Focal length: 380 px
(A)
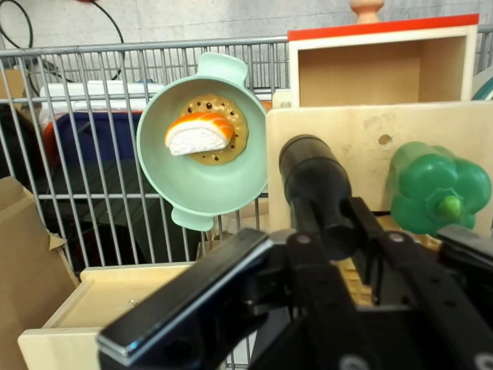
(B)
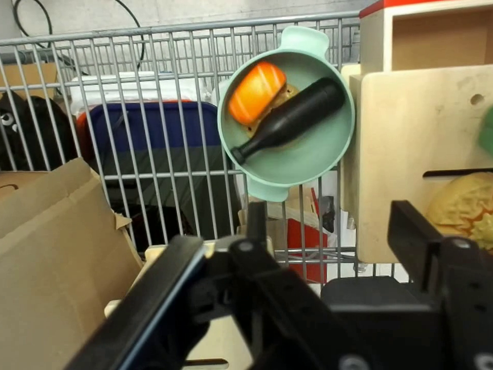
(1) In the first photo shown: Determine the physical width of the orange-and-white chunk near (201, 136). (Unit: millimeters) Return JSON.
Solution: {"answer_mm": 33}
